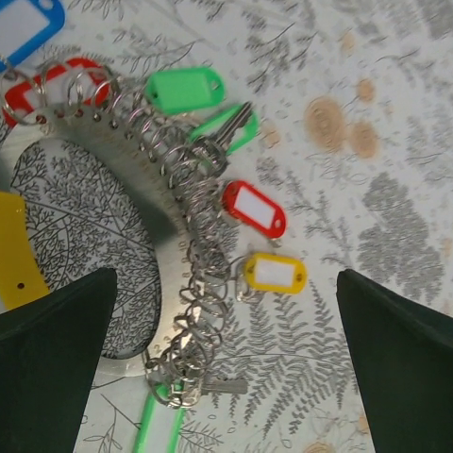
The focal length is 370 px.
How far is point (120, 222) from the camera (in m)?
0.179
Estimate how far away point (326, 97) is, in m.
0.256
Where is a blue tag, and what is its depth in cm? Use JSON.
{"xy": [9, 28], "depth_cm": 15.5}
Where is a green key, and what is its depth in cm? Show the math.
Pixel: (181, 90)
Opposite edges: (180, 69), (188, 110)
Size in the image = sqrt((188 - 180)^2 + (110 - 69)^2) = 42 px
Physical size: about 2.2 cm
Depth = focal length * physical size / size in the image = 370 * 2.2 / 42 = 19.4 cm
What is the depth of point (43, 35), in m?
0.161
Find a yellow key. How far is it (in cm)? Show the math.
Pixel: (267, 273)
Opposite edges: (274, 290), (277, 256)
Size in the image = sqrt((277 - 274)^2 + (290 - 256)^2) = 34 px
Physical size: about 2.1 cm
Depth = focal length * physical size / size in the image = 370 * 2.1 / 34 = 22.9 cm
